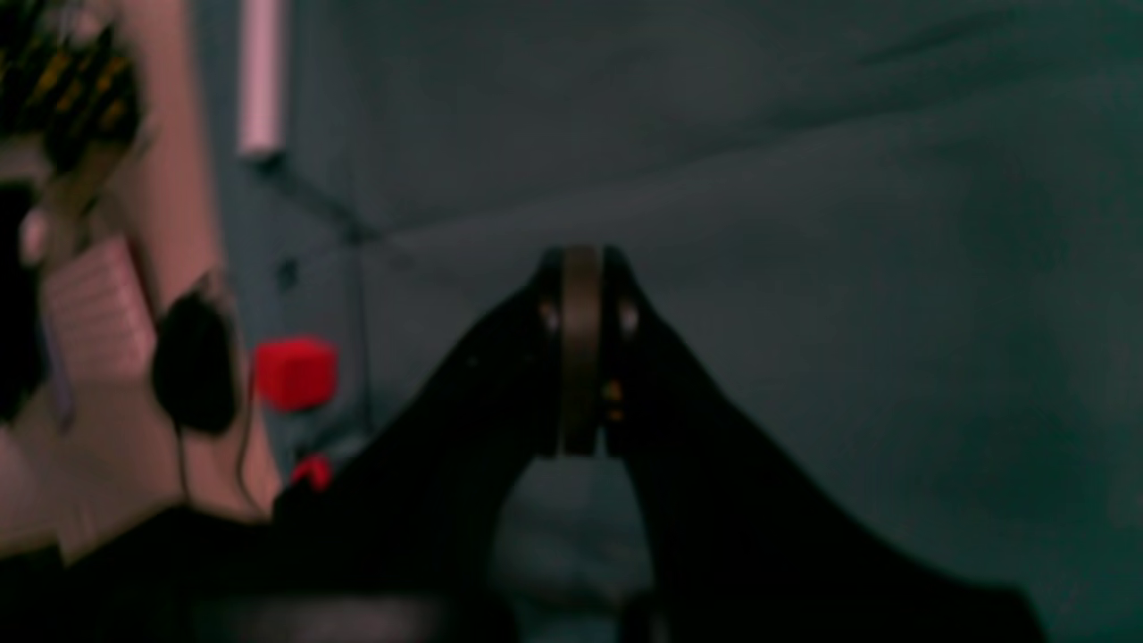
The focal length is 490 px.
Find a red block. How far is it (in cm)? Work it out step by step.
Location: (296, 363)
Endpoints: (291, 338), (301, 409)
Size in the image = sqrt((301 - 291)^2 + (409 - 338)^2) = 72 px
Real size: about 4.1 cm
Depth = focal length * real size / size in the image = 490 * 4.1 / 72 = 27.9 cm
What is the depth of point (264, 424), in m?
0.326
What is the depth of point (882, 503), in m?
0.132
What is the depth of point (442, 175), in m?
0.214
